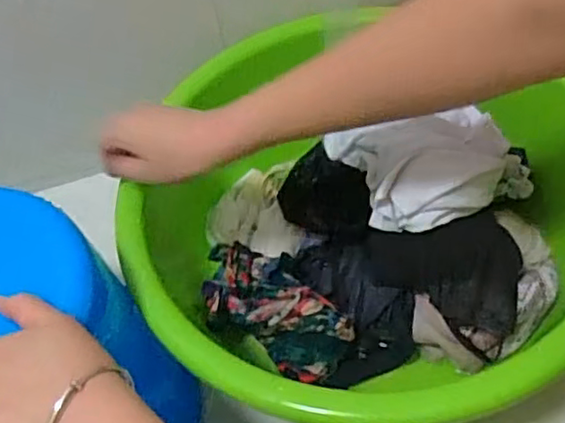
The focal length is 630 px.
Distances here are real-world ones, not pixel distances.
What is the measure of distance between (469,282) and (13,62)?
0.50 m

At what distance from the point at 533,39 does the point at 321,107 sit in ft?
0.45

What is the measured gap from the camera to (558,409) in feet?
1.83

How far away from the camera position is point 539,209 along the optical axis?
0.62 metres

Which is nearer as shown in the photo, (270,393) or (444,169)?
(270,393)

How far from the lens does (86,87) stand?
2.256ft

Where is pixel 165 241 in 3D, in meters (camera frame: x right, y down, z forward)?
(-0.126, 0.032, 0.684)

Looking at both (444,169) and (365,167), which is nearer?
(444,169)

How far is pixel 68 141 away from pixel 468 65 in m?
0.51

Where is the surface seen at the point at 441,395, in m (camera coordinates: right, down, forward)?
(0.108, 0.124, 0.432)

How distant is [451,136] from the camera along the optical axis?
1.732ft

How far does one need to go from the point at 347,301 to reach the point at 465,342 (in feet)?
0.36

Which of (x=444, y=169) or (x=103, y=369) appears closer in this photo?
(x=103, y=369)

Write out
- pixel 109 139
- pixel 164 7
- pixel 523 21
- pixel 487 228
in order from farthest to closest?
pixel 164 7 → pixel 487 228 → pixel 109 139 → pixel 523 21

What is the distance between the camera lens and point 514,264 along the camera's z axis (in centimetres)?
56.4

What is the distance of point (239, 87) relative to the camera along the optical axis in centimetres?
65.1

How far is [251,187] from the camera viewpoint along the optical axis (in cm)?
70.1

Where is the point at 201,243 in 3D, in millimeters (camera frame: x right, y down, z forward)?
(-88, 35, 696)

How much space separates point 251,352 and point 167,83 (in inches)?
11.93

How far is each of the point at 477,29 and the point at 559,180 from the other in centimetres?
29.9

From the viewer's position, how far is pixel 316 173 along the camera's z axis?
607 mm

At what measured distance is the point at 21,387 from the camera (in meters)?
0.36

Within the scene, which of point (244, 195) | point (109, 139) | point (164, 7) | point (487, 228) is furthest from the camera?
point (244, 195)
